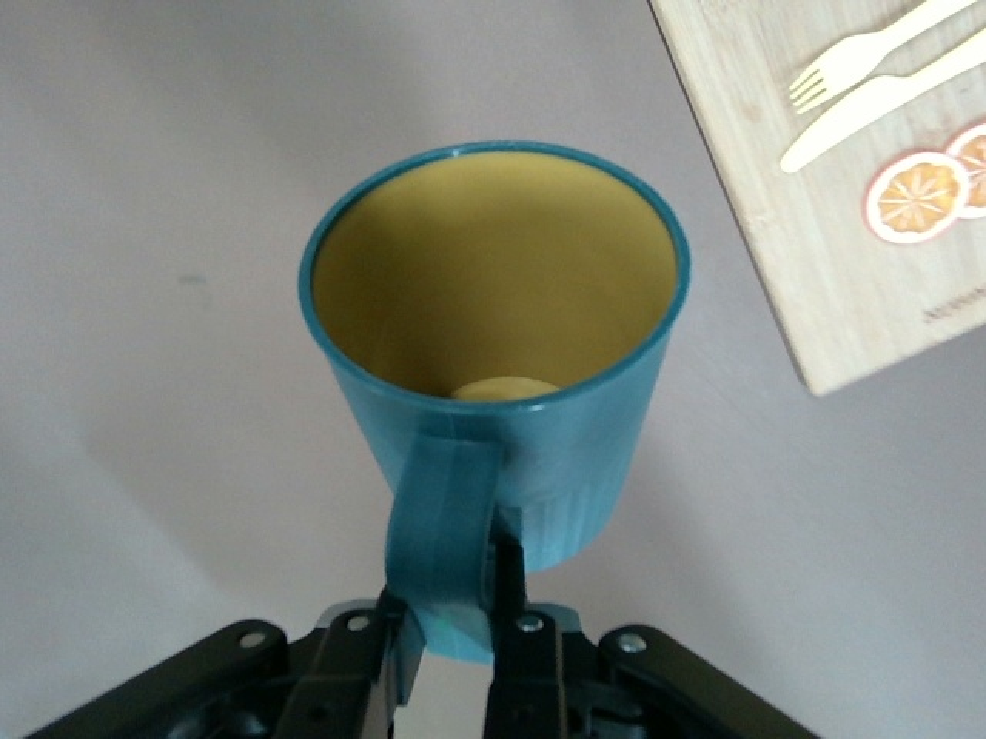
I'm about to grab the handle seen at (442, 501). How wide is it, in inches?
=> 0.7 inches
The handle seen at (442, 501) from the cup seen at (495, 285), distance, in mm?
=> 84 millimeters
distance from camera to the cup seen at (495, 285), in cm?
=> 18.0 centimeters
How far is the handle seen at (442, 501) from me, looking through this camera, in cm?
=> 11.3 centimeters
